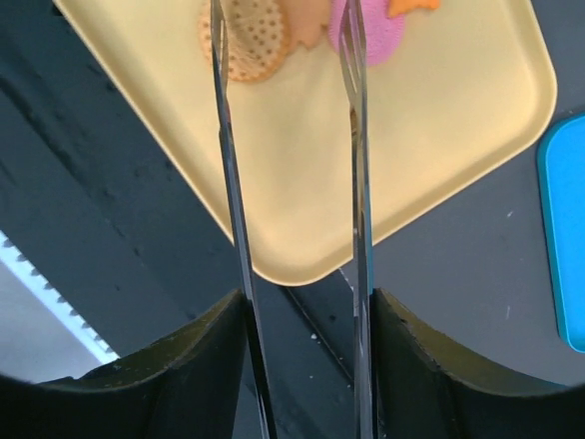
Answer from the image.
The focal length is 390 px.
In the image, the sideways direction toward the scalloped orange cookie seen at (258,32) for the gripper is left.
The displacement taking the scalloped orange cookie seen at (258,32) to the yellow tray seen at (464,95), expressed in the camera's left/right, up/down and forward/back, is 4.8 inches to the right, 0.6 inches down and 1.8 inches forward.
